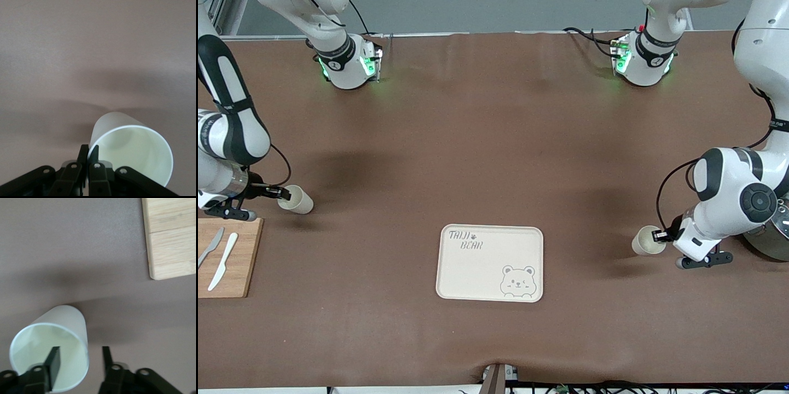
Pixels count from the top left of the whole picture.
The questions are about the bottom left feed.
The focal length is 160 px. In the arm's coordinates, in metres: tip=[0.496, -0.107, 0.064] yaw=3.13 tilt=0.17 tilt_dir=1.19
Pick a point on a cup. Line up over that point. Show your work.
Cup: at (66, 317)
Spot straight below the gripper: (85, 325)
Gap right in the picture ≈ -0.015 m
Gap up in the picture ≈ 0.035 m
Picture right, in the arm's axes = (cos(yaw), sin(yaw)) = (cos(3.13), sin(3.13)) = (-1.000, 0.012)
Picture up, in the arm's axes = (-sin(yaw), cos(yaw)) = (-0.012, -1.000)
Move = gap right * picture right + gap up * picture up = -0.015 * (-1.000, 0.012) + 0.035 * (-0.012, -1.000) = (0.015, -0.035) m
Target = tip + move = (0.496, -0.107) + (0.015, -0.035) = (0.511, -0.142) m
Length of the move = sqrt(0.015^2 + (-0.035)^2) = 0.038 m
Lined up before moving (within 0.02 m)? 0.038 >= 0.02, so no
